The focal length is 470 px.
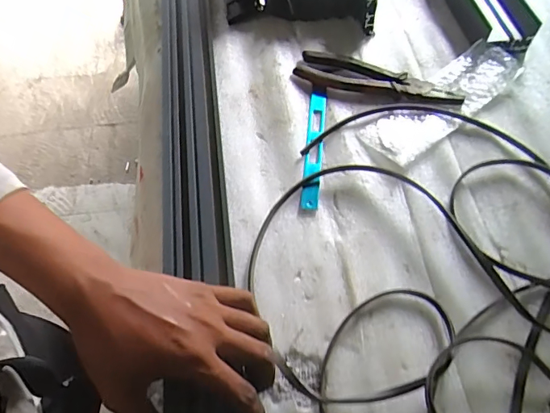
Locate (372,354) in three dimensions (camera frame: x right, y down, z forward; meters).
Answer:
(0.087, 0.133, 0.423)

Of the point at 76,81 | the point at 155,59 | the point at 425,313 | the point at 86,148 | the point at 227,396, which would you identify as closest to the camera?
the point at 227,396

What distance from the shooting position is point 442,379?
411 mm

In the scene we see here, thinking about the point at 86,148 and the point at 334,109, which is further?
the point at 86,148

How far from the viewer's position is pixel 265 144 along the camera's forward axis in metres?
0.554

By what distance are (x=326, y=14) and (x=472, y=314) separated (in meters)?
0.467

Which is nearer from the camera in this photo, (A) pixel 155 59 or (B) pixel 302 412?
(B) pixel 302 412

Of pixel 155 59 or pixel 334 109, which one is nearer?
pixel 334 109

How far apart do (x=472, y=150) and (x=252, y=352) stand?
0.358 metres

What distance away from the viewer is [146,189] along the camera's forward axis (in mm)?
547

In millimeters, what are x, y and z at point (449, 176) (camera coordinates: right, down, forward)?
(197, -34, 532)

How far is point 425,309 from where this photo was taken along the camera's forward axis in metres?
0.448

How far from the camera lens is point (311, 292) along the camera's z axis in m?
0.458

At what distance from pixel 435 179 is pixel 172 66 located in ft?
1.219

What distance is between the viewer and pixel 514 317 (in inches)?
17.50

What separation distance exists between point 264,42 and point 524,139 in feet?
1.174

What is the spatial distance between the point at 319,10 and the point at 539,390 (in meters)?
0.545

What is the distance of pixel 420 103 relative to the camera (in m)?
0.583

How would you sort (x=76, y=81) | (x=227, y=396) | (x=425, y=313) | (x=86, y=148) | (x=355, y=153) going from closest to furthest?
1. (x=227, y=396)
2. (x=425, y=313)
3. (x=355, y=153)
4. (x=86, y=148)
5. (x=76, y=81)

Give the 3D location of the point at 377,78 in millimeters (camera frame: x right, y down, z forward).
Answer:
(131, -165, 609)

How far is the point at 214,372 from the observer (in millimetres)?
349

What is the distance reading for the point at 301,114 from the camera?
57.2 centimetres

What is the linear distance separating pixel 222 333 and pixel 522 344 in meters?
0.271
